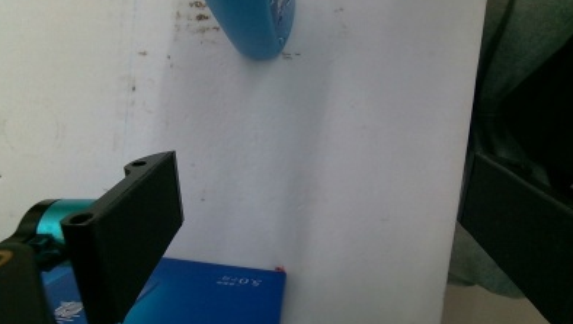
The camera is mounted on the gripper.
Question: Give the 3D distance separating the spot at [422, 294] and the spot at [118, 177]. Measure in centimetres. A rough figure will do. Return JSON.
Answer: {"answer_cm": 29}

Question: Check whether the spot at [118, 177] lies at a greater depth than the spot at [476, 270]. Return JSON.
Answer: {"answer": false}

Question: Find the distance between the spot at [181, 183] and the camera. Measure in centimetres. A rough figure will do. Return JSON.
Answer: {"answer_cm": 28}

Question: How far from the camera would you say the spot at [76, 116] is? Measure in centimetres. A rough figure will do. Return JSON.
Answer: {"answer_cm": 28}

